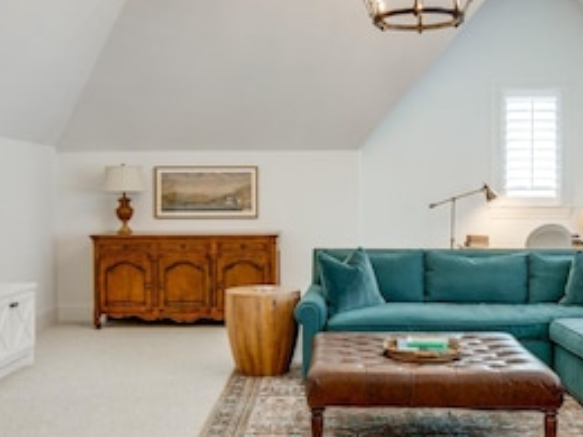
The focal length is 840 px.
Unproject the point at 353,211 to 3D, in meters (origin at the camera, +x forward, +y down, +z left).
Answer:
(8.42, -0.07, -0.63)

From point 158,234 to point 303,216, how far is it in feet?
4.83

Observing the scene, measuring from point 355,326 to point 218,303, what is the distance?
2544 mm

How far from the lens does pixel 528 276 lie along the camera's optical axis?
20.3ft

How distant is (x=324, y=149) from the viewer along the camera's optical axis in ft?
27.5

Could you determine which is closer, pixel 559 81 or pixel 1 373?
pixel 1 373

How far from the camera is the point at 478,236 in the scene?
8465 millimetres

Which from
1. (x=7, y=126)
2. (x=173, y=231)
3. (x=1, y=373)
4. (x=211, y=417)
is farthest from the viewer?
(x=173, y=231)

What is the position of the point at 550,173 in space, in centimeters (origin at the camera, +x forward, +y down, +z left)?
(852, -46, -267)

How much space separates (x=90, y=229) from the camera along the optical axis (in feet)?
27.6

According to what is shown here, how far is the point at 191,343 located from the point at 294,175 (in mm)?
2153

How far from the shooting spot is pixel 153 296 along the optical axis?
310 inches

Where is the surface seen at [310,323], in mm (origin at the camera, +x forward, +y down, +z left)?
(5490, 687, -128)

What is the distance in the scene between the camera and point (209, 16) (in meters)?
6.84

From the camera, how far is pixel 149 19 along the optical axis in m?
6.86

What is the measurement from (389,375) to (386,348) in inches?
17.2

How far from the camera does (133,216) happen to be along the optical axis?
27.5 ft

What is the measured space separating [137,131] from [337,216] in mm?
2142

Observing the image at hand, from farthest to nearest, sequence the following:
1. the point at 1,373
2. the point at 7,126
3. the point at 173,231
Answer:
the point at 173,231
the point at 7,126
the point at 1,373

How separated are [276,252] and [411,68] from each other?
7.09ft

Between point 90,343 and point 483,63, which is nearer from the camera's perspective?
point 90,343

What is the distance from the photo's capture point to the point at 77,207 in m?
8.41
